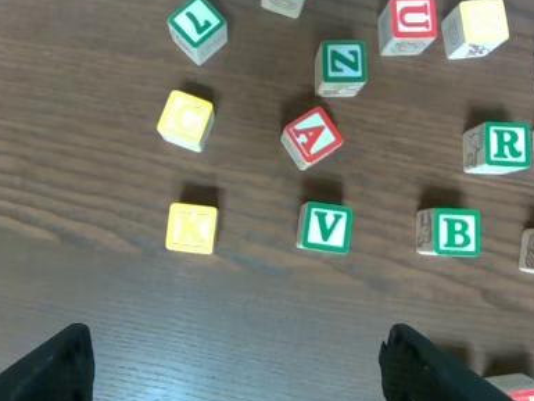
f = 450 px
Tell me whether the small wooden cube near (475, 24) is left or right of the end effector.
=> Right.
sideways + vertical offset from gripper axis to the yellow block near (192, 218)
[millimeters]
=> 26 mm left, 71 mm down.
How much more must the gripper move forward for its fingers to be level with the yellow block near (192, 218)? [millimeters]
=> About 182 mm.
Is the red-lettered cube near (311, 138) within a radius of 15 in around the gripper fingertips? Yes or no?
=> Yes.
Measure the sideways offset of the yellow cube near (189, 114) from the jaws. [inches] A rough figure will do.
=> 1 in left.
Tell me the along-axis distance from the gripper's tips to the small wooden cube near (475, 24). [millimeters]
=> About 251 mm.
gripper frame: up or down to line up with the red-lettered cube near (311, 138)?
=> Down.
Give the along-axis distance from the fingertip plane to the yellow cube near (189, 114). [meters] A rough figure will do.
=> About 0.22 m.
